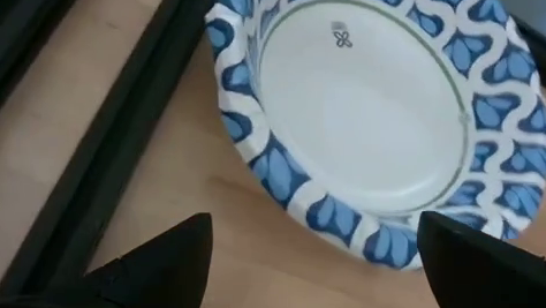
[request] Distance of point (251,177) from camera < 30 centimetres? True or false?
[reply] true
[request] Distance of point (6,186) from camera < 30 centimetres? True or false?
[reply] true
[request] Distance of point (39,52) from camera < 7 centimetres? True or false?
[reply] false
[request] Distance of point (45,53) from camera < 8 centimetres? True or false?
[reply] false
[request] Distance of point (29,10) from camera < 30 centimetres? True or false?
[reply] true
